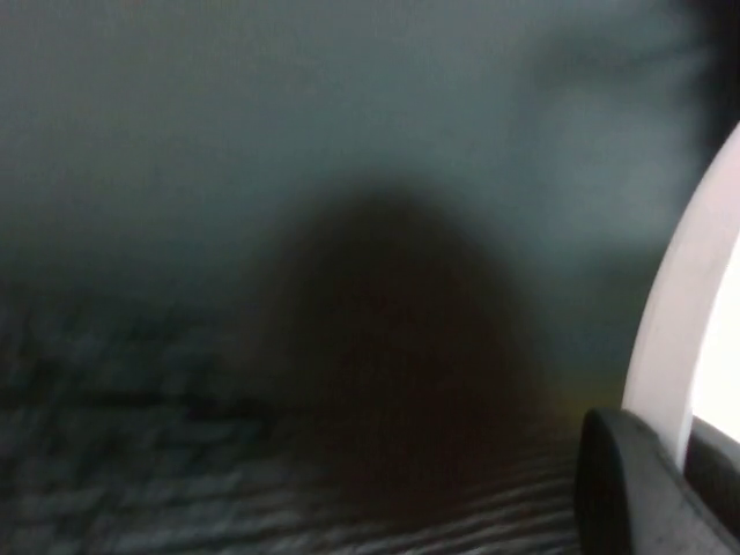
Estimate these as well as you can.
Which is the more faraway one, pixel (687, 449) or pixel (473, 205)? Pixel (473, 205).
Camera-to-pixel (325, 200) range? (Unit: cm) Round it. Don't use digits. Nineteen centimetres.
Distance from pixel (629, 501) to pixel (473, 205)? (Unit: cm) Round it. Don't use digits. Fifteen centimetres.
